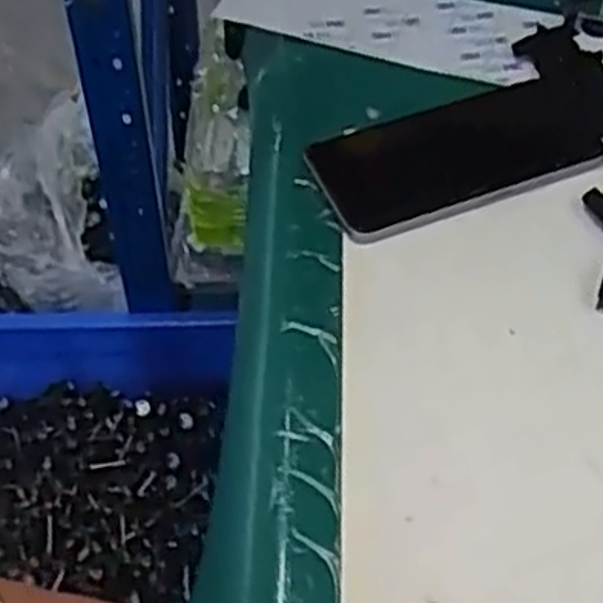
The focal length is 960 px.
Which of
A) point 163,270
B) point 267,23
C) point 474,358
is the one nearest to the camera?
point 474,358

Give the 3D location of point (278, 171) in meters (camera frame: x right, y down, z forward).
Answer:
(-0.013, -0.074, 0.542)

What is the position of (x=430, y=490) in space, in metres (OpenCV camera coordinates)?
(0.056, 0.082, 0.426)

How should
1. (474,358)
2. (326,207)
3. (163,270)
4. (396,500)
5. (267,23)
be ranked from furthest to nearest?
(163,270)
(267,23)
(326,207)
(474,358)
(396,500)

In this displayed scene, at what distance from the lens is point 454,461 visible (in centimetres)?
43.5

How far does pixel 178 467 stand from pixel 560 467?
2.038ft

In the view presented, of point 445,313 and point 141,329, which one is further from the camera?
point 141,329

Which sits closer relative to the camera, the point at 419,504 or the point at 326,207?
the point at 419,504

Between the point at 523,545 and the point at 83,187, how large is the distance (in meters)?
0.997

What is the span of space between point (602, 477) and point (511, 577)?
0.216ft

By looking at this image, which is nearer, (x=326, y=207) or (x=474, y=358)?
(x=474, y=358)

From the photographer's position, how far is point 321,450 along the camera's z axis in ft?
1.413

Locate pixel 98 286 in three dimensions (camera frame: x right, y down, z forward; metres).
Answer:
(-0.237, -0.019, 1.134)

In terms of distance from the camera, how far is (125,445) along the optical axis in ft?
3.378

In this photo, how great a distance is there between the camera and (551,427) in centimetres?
44.9

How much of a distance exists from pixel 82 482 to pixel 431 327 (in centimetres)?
62.2

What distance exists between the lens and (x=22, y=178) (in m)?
1.207

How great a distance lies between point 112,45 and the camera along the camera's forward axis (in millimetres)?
753

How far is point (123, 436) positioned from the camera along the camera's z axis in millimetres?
1039

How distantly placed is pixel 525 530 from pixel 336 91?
0.283 m

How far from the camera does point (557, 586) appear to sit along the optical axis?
1.314 ft

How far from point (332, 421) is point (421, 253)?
0.357ft

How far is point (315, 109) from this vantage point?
564 mm
